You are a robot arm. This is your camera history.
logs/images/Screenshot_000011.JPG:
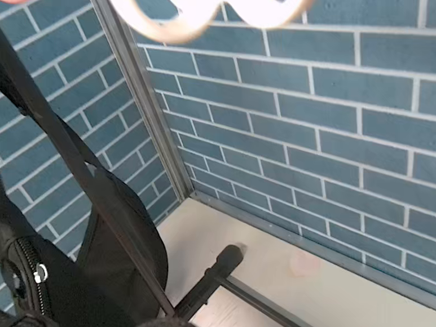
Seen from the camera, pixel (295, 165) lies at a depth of 23.0in.
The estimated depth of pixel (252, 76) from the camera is 21.6in.
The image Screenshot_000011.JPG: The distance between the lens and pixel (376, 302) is 20.7in.
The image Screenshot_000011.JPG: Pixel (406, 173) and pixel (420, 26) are 6.3in apart.
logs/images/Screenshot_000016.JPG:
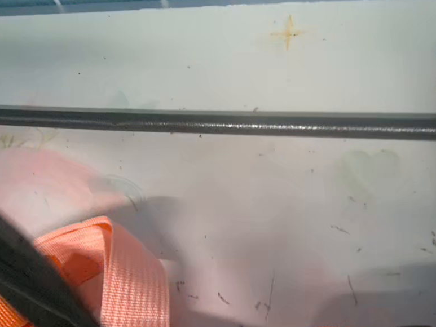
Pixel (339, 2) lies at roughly 13.5in from the camera.
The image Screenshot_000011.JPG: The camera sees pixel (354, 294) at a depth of 21.4in.
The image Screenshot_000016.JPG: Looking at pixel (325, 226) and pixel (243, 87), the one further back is pixel (243, 87).
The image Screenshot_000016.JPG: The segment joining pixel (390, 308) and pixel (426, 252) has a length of 1.6in.
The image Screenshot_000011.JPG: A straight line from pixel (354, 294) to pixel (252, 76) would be 13.0in long.
